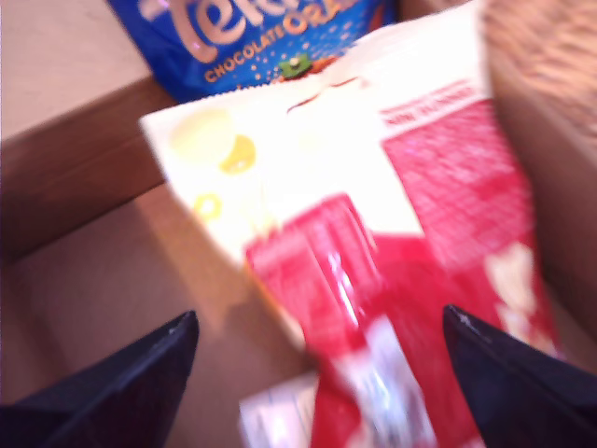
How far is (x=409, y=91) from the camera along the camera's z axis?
128 millimetres

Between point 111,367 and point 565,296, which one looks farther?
point 565,296

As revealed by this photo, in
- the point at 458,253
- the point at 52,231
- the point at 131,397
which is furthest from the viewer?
the point at 52,231

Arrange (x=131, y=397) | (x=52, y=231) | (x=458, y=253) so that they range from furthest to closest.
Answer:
(x=52, y=231)
(x=458, y=253)
(x=131, y=397)

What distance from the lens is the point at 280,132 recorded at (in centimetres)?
11.6

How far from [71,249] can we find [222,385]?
0.263 ft

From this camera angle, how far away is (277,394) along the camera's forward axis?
0.500 feet

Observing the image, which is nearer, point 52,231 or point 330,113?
point 330,113

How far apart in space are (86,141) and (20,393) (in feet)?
0.275

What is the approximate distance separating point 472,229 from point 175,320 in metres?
0.091

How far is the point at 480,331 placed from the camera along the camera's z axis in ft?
0.362

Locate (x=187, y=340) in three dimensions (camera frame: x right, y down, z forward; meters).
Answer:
(-0.034, 0.032, 0.121)

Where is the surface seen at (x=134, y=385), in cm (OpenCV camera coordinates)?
(-3.8, 3.5, 9.5)

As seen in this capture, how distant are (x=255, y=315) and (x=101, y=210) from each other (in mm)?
78

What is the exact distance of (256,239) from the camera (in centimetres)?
11.3

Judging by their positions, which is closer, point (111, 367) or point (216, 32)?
point (111, 367)

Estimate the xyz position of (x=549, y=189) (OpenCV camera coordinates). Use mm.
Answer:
(89, -14, 154)

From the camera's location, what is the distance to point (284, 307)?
11.5 centimetres

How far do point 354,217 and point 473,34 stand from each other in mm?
69

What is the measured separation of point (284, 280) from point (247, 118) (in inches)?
1.77

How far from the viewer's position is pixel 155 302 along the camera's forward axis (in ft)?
0.530

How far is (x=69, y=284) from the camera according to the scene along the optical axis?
0.531 ft

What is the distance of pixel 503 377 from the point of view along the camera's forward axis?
98 millimetres
